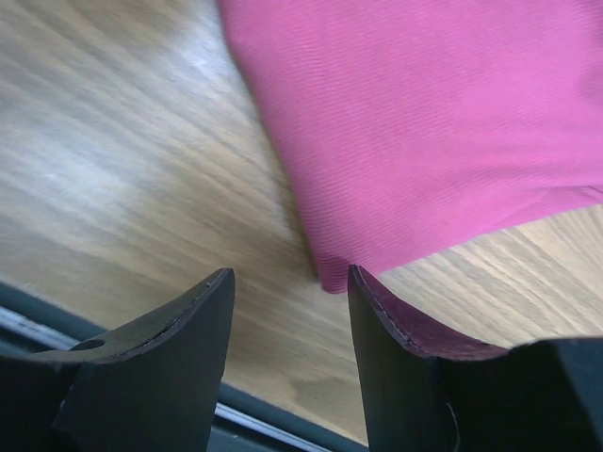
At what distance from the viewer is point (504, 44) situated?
15.1 centimetres

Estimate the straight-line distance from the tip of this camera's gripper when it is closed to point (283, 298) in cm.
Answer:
2.6

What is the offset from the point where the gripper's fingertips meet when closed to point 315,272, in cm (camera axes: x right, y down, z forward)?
(1.1, 0.1, 2.4)

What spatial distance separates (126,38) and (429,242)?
14.4cm

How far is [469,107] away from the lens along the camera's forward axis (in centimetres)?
14.9

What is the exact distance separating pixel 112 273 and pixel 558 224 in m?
0.222

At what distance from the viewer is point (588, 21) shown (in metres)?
0.157

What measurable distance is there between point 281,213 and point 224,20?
0.077 meters

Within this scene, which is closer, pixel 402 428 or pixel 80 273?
pixel 402 428

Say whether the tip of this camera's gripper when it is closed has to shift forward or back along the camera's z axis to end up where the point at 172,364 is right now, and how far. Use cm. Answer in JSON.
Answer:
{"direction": "back", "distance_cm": 7.0}

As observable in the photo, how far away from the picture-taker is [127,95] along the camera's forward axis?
138 millimetres

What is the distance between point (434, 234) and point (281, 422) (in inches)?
4.75

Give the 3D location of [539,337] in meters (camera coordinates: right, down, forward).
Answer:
(0.137, 0.063, 0.214)

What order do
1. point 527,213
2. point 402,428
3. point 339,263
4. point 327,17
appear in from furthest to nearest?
1. point 527,213
2. point 339,263
3. point 327,17
4. point 402,428

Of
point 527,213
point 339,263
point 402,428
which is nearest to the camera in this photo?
point 402,428

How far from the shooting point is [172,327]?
3.41 inches

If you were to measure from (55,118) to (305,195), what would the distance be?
0.096 metres

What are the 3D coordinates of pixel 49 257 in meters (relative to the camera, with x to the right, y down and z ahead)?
(-0.099, 0.011, 0.144)

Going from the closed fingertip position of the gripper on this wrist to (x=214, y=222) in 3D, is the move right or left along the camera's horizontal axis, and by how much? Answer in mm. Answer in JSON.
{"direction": "left", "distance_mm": 32}

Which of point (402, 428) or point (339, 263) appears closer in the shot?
point (402, 428)

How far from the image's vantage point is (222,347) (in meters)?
0.125

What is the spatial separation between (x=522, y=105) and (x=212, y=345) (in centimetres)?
15.4

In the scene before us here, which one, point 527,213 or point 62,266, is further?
point 527,213

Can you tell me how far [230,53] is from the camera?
0.142 m

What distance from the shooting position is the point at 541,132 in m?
0.160

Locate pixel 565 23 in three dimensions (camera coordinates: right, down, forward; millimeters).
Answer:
(111, -87, 155)

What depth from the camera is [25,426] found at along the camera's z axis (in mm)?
43
